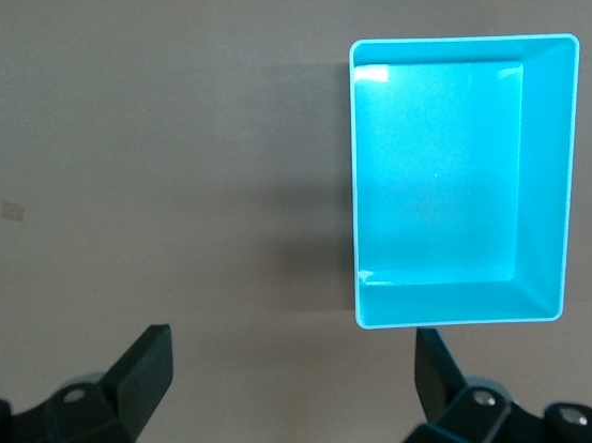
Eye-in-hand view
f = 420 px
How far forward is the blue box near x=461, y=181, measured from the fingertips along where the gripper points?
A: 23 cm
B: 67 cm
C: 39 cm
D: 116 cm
C
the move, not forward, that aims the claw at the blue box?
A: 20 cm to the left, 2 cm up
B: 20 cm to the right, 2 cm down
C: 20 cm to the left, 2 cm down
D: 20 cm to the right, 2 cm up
D
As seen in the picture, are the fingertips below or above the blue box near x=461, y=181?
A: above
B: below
B
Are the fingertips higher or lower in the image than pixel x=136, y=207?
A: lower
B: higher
A
